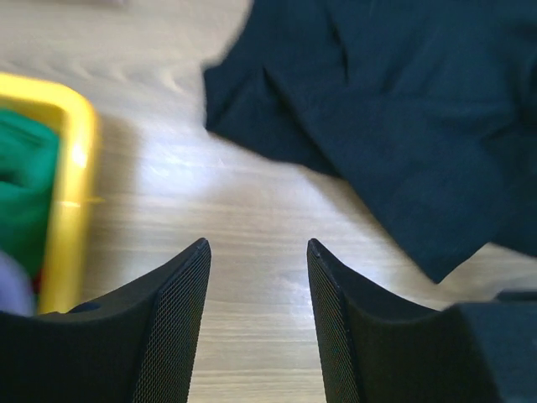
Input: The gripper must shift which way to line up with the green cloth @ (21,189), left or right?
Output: left
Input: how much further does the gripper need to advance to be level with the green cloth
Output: 0.033 metres
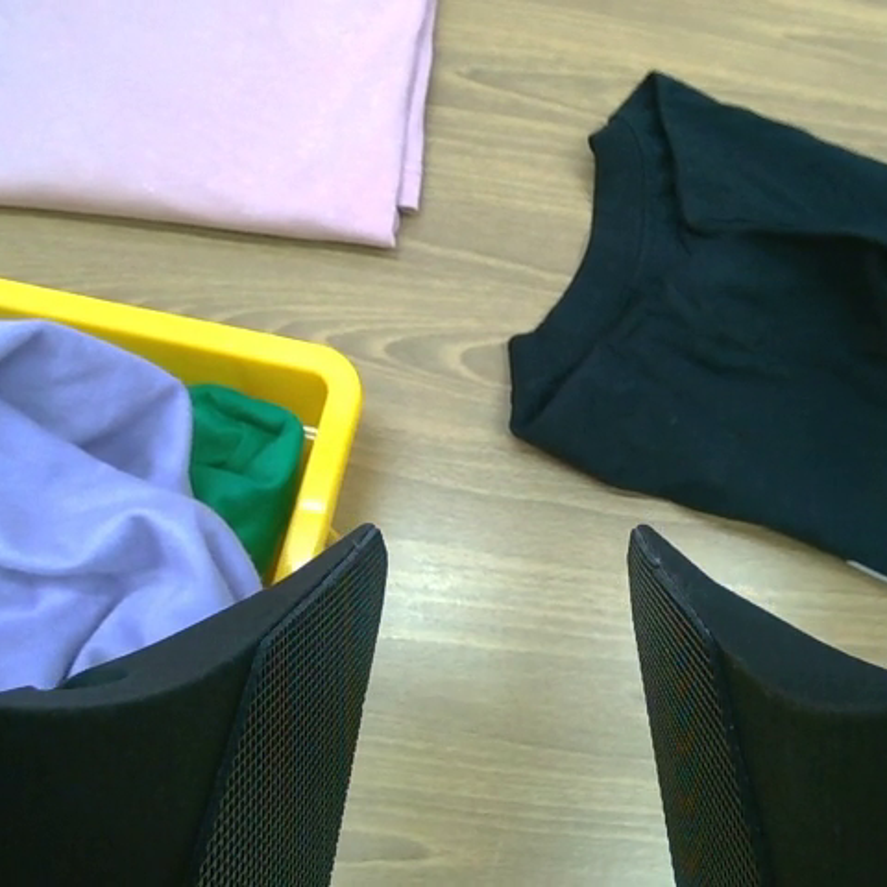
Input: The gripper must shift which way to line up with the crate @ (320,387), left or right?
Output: left
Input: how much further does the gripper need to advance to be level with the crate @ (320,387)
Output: 0.114 metres
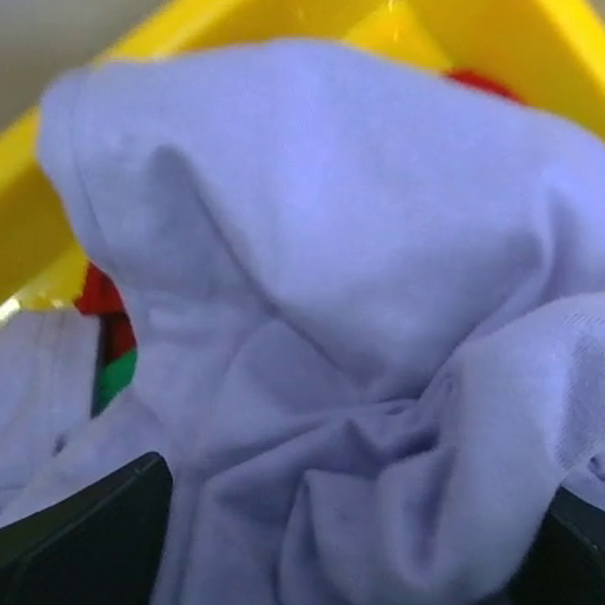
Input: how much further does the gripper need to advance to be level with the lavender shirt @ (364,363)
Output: 0.008 metres
